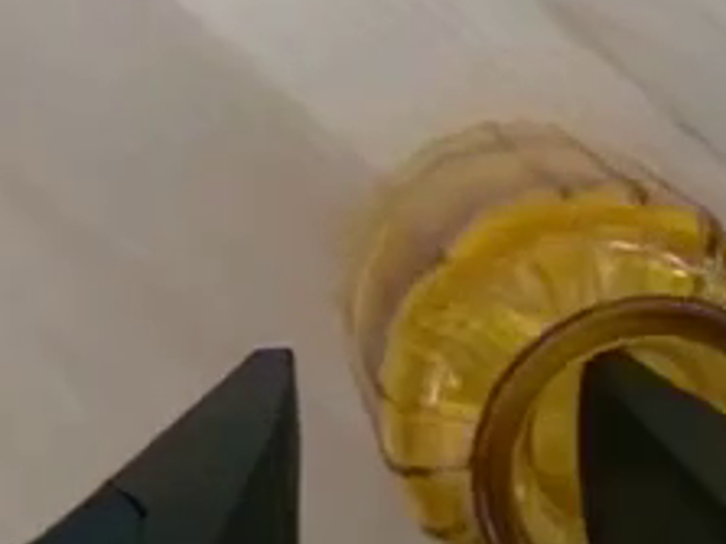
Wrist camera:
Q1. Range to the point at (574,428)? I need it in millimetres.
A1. Somewhere near 115 mm.

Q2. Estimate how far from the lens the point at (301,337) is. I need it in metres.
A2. About 0.215 m from the camera.

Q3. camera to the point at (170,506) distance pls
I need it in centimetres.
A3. The camera is 7.1 cm from the point at (170,506).

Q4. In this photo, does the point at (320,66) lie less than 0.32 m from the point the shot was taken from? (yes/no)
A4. yes

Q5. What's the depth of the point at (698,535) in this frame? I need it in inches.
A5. It's about 3.3 in away.

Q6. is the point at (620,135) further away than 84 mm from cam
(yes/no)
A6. yes

